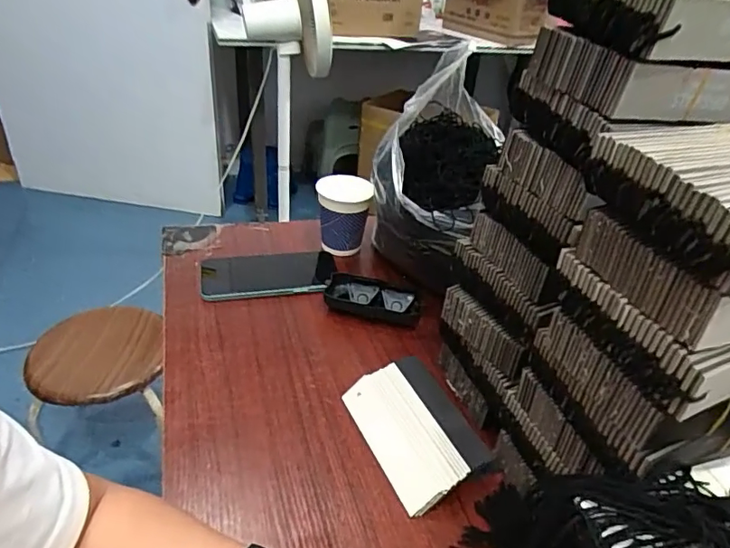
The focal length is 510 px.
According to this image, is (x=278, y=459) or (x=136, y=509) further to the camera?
(x=278, y=459)

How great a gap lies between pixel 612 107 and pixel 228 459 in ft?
1.232

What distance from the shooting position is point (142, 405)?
1040mm

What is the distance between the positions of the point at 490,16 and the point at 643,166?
2001 millimetres

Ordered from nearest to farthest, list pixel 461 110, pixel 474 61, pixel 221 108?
pixel 461 110, pixel 474 61, pixel 221 108

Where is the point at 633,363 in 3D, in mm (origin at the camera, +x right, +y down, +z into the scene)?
(145, 48, 274)

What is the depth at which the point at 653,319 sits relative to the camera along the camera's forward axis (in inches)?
10.28

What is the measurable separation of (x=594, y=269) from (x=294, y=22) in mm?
1458

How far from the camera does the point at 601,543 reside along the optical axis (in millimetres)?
273

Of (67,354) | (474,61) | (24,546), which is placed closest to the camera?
(24,546)

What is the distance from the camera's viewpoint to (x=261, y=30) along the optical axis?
5.497ft

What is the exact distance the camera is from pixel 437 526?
1.256ft

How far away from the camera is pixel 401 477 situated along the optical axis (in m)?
0.405

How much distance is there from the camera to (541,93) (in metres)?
0.365

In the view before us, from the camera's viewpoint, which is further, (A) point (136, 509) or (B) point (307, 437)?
(B) point (307, 437)

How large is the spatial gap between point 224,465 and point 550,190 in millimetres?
326

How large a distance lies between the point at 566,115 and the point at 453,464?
0.268 meters

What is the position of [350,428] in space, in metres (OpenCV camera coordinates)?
(-0.012, 0.135, 0.448)

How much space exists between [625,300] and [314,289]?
0.376 meters

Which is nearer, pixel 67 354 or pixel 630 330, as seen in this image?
pixel 630 330

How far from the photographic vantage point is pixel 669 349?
25.4 centimetres

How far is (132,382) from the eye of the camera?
1.030 m

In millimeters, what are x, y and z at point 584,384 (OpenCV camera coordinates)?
(138, 70, 322)
